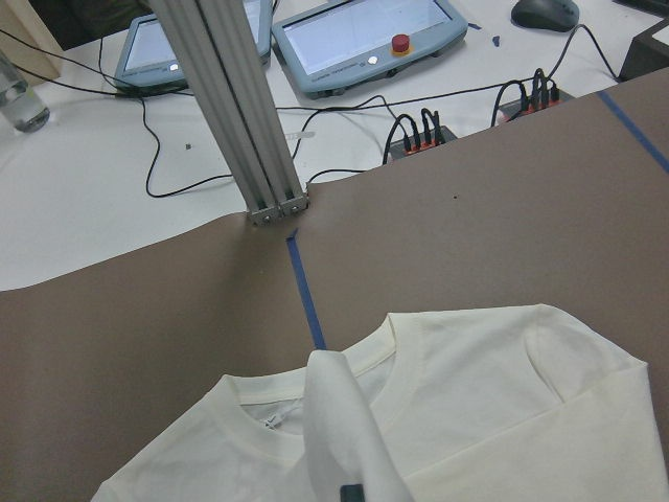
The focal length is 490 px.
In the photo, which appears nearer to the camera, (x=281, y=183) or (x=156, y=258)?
(x=281, y=183)

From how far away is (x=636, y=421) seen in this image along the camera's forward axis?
1.246 ft

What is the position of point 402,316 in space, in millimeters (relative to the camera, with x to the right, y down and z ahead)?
(65, 60, 464)

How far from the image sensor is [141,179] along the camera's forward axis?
0.789 meters

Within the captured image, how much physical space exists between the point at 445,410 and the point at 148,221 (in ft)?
1.732

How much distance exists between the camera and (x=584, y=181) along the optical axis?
0.515m

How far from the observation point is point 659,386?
1.303 feet

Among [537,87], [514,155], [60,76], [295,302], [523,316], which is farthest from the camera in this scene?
[60,76]

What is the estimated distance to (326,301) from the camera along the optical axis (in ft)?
1.606

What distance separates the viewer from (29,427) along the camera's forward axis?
1.539 ft

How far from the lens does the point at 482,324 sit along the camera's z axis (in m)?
0.448

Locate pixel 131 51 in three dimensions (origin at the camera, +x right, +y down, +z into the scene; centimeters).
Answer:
(-39.6, -39.3, 94.3)

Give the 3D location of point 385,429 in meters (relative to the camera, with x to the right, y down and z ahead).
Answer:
(0.043, 0.149, 0.412)

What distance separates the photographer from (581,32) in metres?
0.793

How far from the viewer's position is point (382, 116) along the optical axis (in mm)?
768

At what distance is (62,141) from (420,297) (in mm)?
742

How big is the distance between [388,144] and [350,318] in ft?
0.946

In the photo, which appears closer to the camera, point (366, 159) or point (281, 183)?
point (281, 183)

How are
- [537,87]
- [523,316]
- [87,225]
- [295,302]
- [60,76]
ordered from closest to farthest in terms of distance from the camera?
[523,316] < [295,302] < [537,87] < [87,225] < [60,76]

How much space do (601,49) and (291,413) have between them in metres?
0.731

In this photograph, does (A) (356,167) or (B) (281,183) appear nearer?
(B) (281,183)

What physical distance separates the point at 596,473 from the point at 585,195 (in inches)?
10.77

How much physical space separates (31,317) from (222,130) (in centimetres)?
31.6
